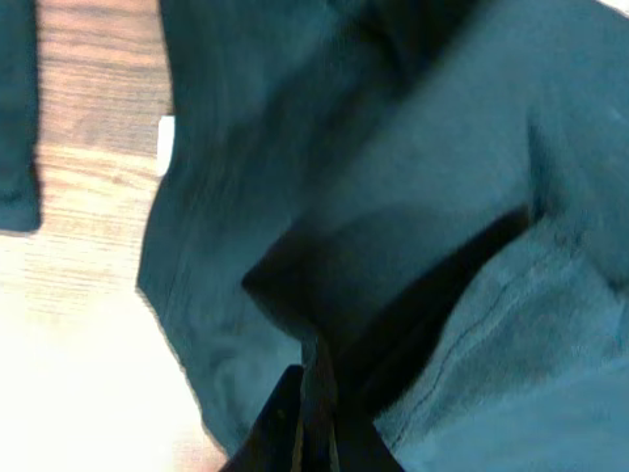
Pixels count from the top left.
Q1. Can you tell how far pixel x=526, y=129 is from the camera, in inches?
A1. about 7.0 inches

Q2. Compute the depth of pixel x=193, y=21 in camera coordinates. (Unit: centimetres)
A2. about 17.3 centimetres

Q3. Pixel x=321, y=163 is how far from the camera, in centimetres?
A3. about 19.1 centimetres

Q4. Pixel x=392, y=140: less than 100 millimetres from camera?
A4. no

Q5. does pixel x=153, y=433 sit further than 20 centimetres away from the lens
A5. yes

